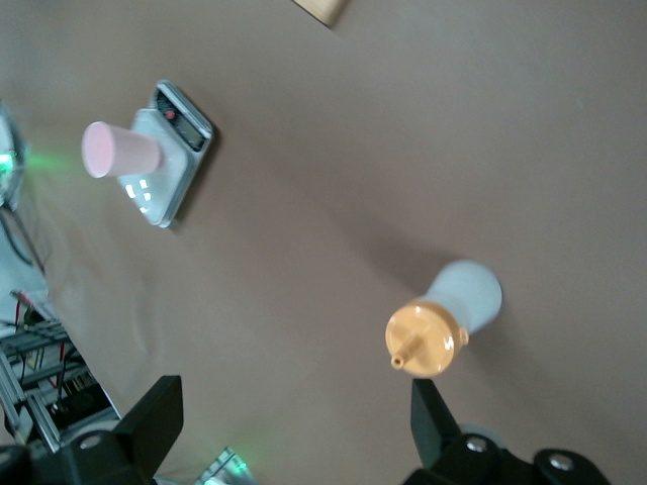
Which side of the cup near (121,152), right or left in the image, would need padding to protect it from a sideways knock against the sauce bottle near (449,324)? right
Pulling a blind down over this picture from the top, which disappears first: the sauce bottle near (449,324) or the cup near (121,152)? the cup
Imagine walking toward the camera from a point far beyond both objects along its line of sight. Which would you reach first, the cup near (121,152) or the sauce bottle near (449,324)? the cup
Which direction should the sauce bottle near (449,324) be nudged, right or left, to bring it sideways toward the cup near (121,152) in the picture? left
